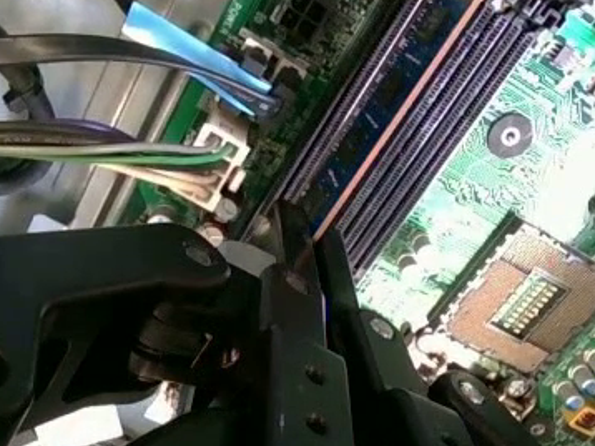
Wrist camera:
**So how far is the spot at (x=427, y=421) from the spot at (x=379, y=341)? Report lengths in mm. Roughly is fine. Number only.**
25

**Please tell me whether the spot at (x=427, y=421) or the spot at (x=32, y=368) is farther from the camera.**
spot at (x=427, y=421)

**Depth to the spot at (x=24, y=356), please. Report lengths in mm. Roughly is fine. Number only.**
70

